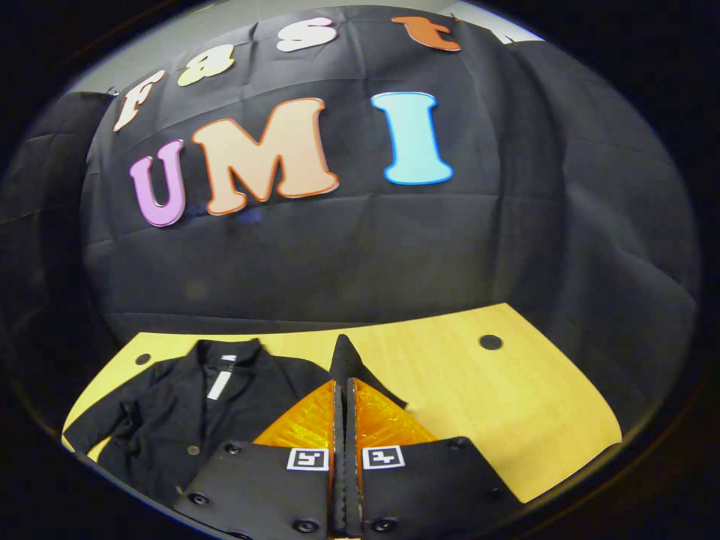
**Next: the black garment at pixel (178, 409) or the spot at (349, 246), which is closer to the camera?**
the black garment at pixel (178, 409)

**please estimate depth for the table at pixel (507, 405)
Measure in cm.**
27.9 cm

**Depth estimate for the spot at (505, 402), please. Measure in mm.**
286 mm

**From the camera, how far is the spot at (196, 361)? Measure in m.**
0.403 m

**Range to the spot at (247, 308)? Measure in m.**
0.665 m

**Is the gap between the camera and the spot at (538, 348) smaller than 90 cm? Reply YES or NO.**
YES

